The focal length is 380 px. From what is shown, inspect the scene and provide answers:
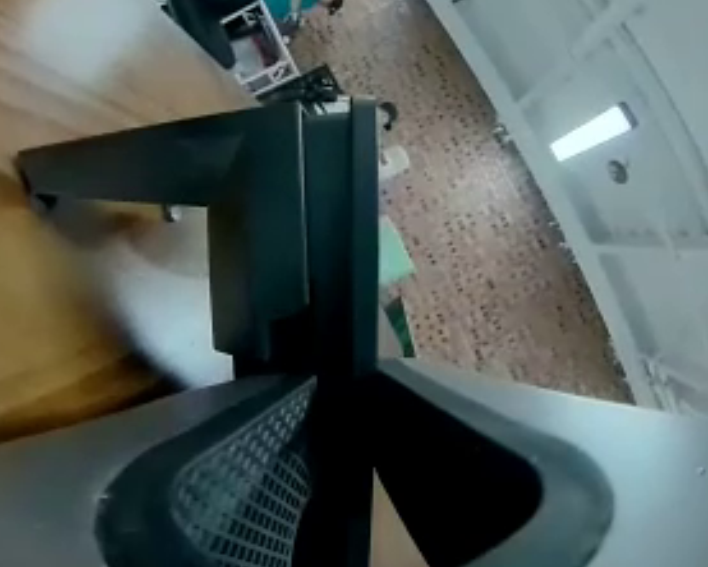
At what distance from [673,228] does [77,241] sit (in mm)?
3458

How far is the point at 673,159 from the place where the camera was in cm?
212.6

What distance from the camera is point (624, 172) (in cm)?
223.2

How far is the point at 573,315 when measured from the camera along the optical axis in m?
3.598

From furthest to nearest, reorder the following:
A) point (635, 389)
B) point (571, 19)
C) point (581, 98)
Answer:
point (635, 389)
point (581, 98)
point (571, 19)

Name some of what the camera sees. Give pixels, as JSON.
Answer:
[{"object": "black handset", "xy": [328, 340]}]

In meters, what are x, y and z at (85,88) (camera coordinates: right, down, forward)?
(-0.124, -0.081, 0.136)

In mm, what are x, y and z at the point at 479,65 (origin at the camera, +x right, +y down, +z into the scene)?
(1290, -2072, 3297)

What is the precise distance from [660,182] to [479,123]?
1.696 metres

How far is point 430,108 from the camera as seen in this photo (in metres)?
3.400

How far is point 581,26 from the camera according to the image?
2.129 meters

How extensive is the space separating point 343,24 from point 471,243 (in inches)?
100.48

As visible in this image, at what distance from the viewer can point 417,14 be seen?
3270 mm

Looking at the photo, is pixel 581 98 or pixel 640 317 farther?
pixel 640 317

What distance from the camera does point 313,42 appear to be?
3.333 m

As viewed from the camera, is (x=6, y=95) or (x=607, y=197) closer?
(x=6, y=95)

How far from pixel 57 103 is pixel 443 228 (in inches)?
140.87

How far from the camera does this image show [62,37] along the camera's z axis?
124mm
